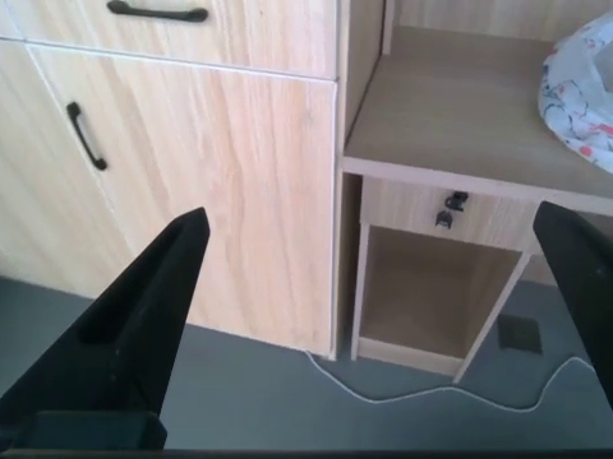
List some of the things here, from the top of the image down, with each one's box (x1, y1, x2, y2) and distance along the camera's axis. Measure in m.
- light wooden cabinet: [8, 0, 336, 79], 0.476 m
- light wooden cabinet: [33, 47, 335, 353], 0.612 m

